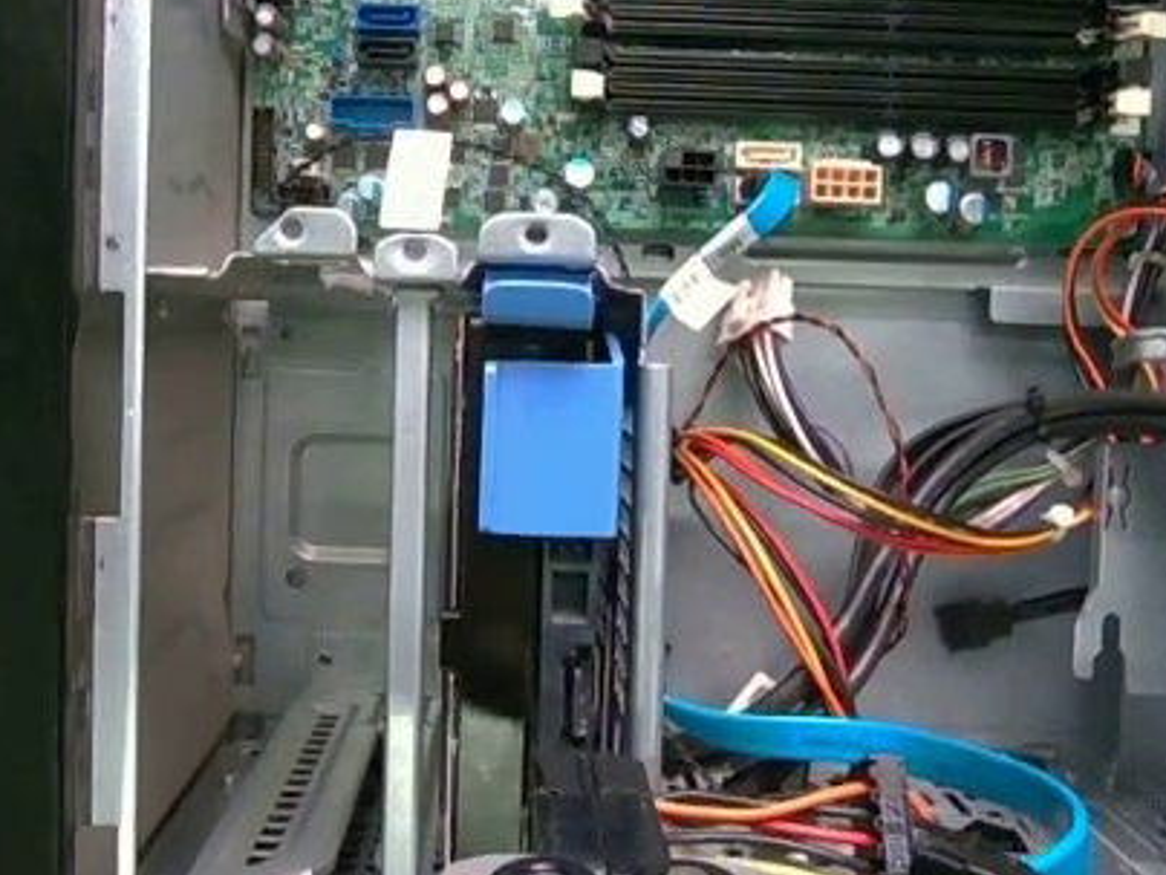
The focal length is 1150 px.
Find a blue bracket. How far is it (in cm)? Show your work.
Location: (549, 411)
Opposite edges: (551, 362), (551, 535)
Size in pixels = 535 - 362 = 173 px
Actual size ≈ 2.6 cm
Depth = focal length * actual size / size in pixels = 1150 * 2.6 / 173 = 17.3 cm
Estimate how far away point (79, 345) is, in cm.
15.7
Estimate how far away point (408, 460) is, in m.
0.174
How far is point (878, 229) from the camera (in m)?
0.310
